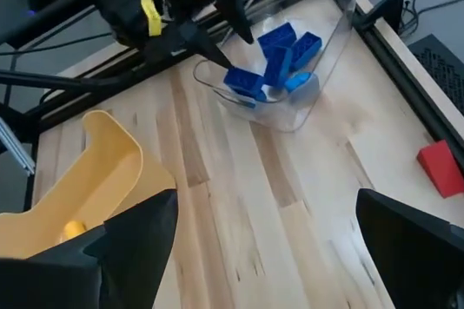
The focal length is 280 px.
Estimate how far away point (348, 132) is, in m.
0.410
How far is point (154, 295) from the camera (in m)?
0.086
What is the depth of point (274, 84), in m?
0.458
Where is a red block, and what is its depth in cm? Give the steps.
Position in the image: (441, 168)
Endpoints: (429, 145), (455, 195)
Size in pixels = sqrt((455 - 429)^2 + (195 - 145)^2) = 56 px
Real size ≈ 6.6 cm
Depth = focal length * real size / size in pixels = 280 * 6.6 / 56 = 33.0 cm
